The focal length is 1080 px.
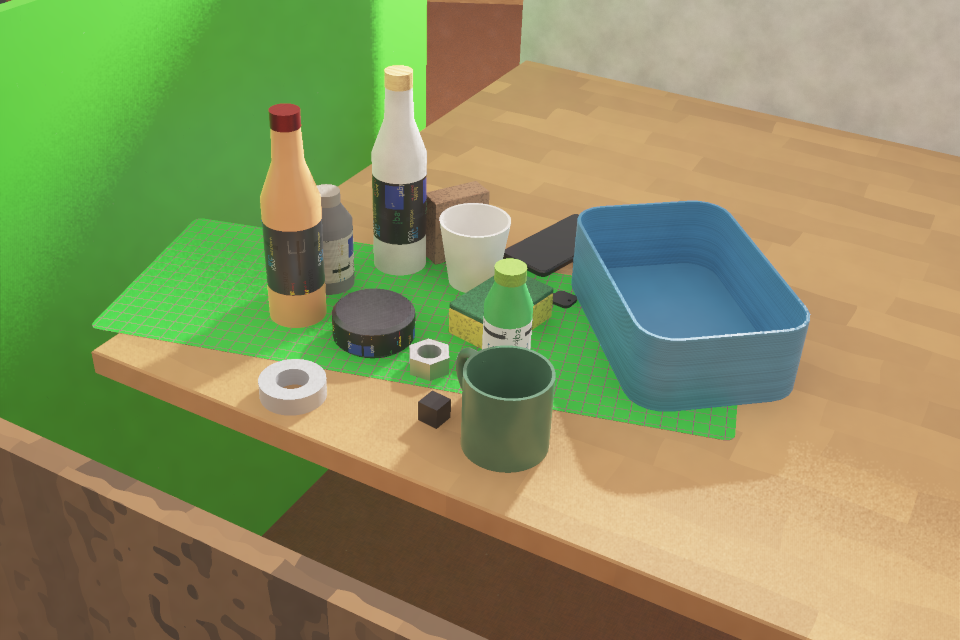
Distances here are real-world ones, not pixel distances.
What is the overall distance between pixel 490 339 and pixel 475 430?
108mm

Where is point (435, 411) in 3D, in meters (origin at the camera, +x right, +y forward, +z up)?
(-0.041, 0.996, -0.084)

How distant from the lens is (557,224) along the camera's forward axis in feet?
4.349

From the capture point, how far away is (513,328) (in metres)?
1.006

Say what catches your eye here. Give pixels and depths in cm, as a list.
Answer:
- bottle (399,181): 116.4 cm
- key (564,299): 119.3 cm

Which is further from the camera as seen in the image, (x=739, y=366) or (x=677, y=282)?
(x=677, y=282)

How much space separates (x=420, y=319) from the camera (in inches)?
45.53

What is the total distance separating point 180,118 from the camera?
1410mm

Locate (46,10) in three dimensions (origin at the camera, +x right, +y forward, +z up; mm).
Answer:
(-468, 1171, 334)

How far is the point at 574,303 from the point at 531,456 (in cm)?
27.9

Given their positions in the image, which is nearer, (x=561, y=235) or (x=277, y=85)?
(x=561, y=235)

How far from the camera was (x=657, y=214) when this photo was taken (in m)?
1.225

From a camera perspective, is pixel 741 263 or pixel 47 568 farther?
pixel 741 263

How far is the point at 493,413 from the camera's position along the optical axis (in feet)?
3.035

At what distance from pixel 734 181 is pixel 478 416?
0.684 meters

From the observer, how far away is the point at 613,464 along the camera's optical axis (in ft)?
3.195

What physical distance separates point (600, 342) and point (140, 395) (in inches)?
27.89

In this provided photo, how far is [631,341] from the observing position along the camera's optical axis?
1.027m
